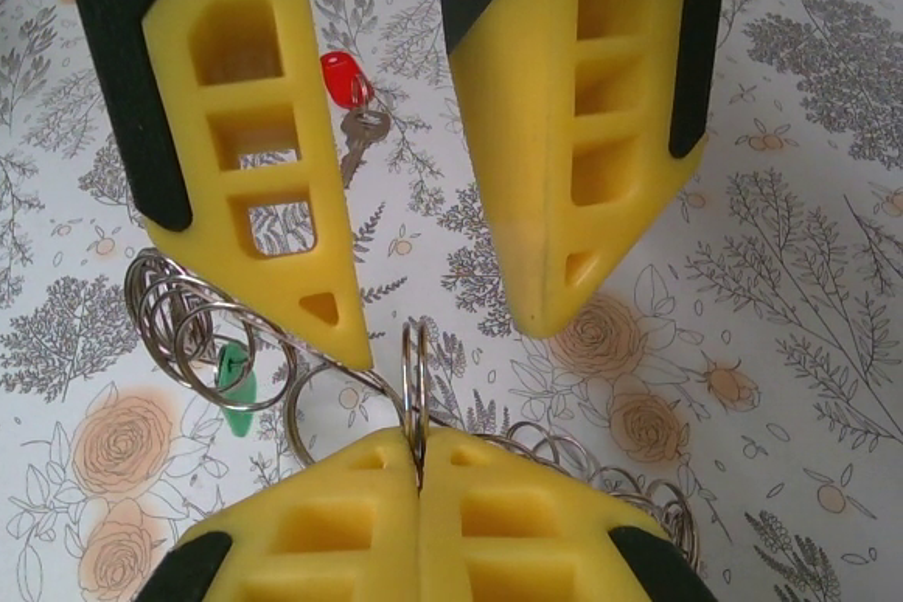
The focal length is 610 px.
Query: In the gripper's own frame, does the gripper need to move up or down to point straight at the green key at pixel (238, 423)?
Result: down
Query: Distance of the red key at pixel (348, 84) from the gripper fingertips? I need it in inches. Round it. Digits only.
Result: 11
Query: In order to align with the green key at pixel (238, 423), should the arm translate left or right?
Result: left
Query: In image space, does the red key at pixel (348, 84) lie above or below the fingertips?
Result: above
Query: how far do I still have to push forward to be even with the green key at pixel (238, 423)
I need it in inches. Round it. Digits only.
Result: 5
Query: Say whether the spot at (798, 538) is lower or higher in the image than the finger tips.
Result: lower
